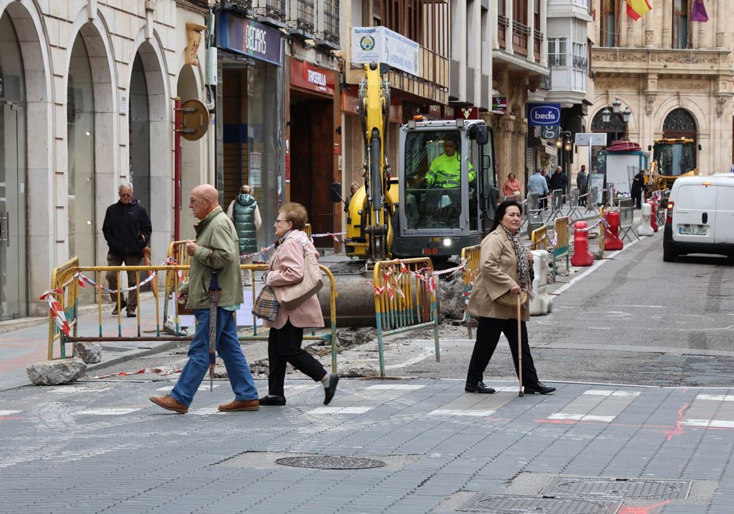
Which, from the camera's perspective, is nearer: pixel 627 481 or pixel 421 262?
pixel 627 481

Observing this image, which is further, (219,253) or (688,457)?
(219,253)

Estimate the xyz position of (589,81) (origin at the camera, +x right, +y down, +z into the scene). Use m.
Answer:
(11.26, -8.85, 67.75)

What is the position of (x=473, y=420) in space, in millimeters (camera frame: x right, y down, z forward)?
(741, 1142, 9359)

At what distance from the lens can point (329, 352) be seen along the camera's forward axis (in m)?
13.9

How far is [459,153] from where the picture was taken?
80.0ft

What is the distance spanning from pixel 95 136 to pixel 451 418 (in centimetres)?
1160

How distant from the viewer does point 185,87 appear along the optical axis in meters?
23.7

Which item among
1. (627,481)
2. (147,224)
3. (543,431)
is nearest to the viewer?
(627,481)

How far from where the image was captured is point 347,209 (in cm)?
2664

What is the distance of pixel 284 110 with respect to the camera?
28328 mm

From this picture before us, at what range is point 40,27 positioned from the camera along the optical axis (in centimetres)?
1727

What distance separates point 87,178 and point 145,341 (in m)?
6.86

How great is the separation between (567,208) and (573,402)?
36.2m

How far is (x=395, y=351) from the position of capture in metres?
14.3

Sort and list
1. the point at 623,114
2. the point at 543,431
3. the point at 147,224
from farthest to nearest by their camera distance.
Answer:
the point at 623,114 → the point at 147,224 → the point at 543,431

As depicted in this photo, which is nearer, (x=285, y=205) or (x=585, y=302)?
(x=285, y=205)

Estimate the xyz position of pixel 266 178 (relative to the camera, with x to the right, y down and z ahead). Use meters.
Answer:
(-2.09, -1.64, 28.05)

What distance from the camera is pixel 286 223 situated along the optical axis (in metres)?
10.1

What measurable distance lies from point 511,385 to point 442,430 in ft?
8.65

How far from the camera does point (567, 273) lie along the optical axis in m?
25.1

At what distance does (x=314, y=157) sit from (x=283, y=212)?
22.6 metres

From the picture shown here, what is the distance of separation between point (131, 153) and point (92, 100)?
7.72ft
